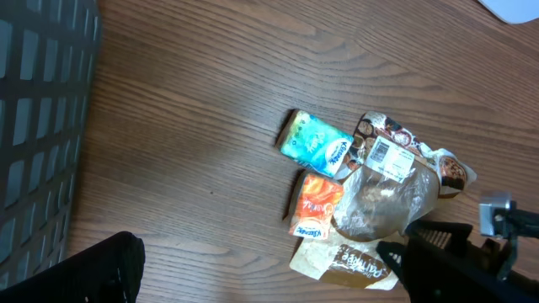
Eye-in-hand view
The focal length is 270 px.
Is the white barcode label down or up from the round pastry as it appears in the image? Up
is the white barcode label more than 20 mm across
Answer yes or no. Yes
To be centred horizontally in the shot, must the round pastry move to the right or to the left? Left
